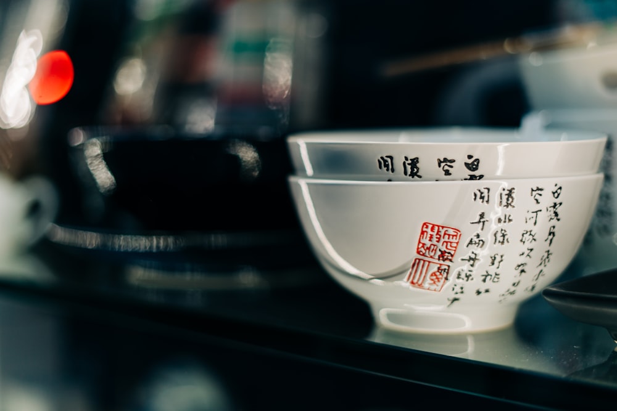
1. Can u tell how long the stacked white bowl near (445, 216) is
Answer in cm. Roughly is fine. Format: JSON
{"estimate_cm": 10}
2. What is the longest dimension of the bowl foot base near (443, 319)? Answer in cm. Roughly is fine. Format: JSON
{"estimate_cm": 5}
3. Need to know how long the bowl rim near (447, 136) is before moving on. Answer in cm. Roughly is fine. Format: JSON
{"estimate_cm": 13}
